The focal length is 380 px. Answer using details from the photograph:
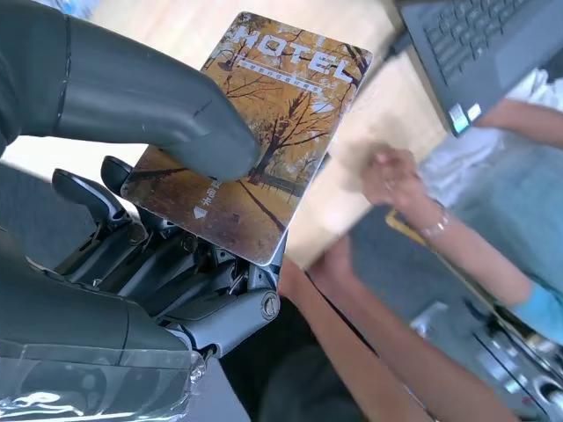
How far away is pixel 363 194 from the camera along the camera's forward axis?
1.813 feet

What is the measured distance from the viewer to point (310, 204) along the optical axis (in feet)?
1.700

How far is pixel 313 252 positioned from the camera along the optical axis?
0.605m

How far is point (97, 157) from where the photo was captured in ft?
1.120

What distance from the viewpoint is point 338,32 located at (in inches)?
14.00

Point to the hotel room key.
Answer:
(296, 119)

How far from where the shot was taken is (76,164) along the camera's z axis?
0.338 meters
